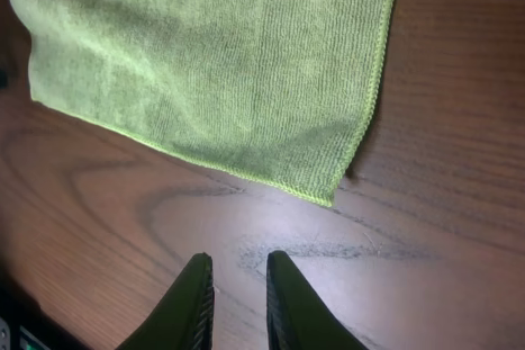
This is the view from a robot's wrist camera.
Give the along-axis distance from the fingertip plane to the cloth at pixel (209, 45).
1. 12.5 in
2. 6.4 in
2

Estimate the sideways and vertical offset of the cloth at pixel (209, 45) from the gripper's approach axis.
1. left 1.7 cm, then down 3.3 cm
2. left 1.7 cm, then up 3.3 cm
2

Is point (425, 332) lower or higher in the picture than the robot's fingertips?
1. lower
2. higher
1

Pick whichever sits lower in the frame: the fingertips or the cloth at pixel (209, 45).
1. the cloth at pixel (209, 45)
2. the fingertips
2

